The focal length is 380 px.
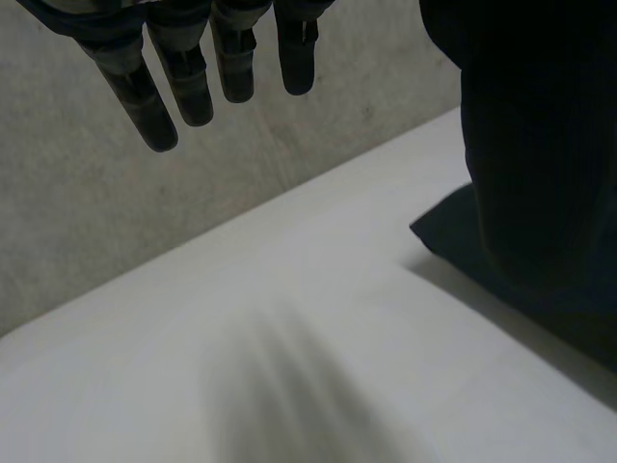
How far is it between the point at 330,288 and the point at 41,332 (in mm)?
454

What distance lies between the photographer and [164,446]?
0.271 meters

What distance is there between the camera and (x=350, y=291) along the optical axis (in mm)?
365

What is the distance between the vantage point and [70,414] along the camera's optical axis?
0.339m

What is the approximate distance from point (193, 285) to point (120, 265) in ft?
0.749

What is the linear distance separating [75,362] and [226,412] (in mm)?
247

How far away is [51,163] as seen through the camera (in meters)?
0.572

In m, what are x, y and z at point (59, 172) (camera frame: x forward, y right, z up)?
(0.579, -0.386, 0.097)

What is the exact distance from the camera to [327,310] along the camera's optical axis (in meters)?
0.352

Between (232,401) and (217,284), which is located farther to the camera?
(217,284)

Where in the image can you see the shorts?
[453,231]

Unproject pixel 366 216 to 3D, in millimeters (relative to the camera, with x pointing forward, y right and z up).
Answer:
(504, 76, 24)

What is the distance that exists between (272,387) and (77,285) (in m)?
0.498

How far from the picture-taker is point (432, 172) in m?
0.548

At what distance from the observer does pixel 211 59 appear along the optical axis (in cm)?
61.9

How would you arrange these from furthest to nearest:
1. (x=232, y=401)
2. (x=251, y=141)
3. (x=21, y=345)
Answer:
1. (x=251, y=141)
2. (x=21, y=345)
3. (x=232, y=401)

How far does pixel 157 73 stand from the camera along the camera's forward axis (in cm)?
59.4

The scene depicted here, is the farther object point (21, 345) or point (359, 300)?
point (21, 345)
